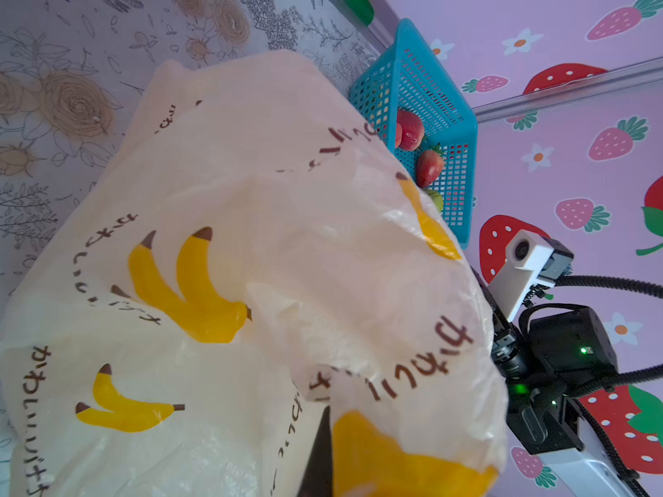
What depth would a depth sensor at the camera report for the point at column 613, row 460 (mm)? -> 285
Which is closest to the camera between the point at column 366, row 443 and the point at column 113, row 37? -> point at column 366, row 443
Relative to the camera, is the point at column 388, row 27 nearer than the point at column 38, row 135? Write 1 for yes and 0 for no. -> 0
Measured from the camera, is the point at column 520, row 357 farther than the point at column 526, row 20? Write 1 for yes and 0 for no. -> 0
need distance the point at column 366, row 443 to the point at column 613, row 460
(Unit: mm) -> 412
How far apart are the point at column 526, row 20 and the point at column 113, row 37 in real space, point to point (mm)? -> 591
